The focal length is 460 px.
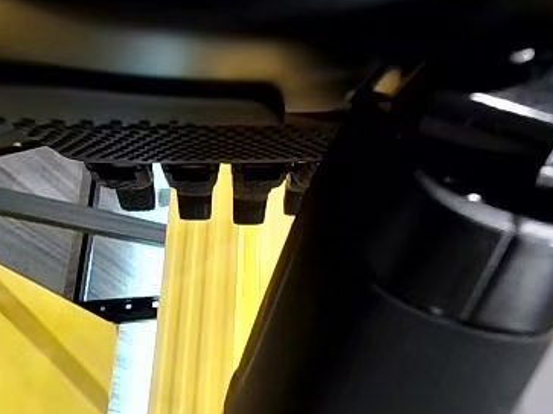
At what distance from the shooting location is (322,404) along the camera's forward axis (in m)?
0.069

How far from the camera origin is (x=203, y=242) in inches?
10.41

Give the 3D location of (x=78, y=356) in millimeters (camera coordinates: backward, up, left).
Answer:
(-643, -223, 295)

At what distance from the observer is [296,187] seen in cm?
14.9

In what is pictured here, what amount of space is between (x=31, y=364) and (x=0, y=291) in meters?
0.105

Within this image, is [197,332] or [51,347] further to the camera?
[51,347]

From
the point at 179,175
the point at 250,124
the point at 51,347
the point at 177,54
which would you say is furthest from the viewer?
the point at 51,347

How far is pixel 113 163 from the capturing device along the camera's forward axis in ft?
0.358

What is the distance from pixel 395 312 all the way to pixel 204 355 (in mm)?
189

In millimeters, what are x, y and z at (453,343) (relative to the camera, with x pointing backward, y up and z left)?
(-62, -18, -23)

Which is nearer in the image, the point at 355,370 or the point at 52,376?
the point at 355,370

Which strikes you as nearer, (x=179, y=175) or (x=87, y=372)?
(x=179, y=175)

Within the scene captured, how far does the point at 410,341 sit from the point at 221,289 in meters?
0.193

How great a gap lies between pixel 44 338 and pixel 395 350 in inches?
25.00

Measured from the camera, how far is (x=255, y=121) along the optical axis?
0.229 ft

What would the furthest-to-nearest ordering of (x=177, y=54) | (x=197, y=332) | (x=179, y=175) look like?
1. (x=197, y=332)
2. (x=179, y=175)
3. (x=177, y=54)

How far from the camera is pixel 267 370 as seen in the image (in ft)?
0.251

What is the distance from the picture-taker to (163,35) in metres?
0.051

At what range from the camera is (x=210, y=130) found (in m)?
0.087

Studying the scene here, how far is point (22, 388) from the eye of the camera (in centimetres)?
52.5

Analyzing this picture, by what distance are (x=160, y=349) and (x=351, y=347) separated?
20.0cm

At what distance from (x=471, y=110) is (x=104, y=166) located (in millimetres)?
92

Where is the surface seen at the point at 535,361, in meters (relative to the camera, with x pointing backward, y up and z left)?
(-0.067, -0.022, -0.036)
